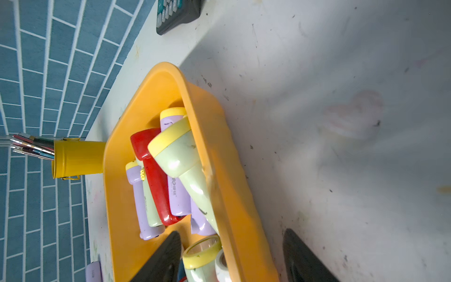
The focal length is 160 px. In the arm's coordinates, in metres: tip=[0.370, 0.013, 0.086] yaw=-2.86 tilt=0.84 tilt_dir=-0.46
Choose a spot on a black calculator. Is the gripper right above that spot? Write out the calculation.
Black calculator: at (176, 12)
Spot straight below the gripper: (232, 234)
Error right in the picture: about -0.136 m
Error up in the picture: about 0.239 m
Picture right, in the arm's axes = (cos(yaw), sin(yaw)) = (cos(-2.86), sin(-2.86)) = (-0.961, -0.278)
Picture up, in the arm's axes = (-sin(yaw), cos(yaw)) = (0.278, -0.961)
Move = error right * picture right + error up * picture up = -0.136 * (-0.961, -0.278) + 0.239 * (0.278, -0.961) = (0.197, -0.192) m
Target = tip + move = (0.370, 0.013) + (0.197, -0.192) = (0.567, -0.179) m
Length of the move = sqrt(0.197^2 + (-0.192)^2) = 0.275 m
Lined up (within 0.02 m)? 0.275 >= 0.02, so no
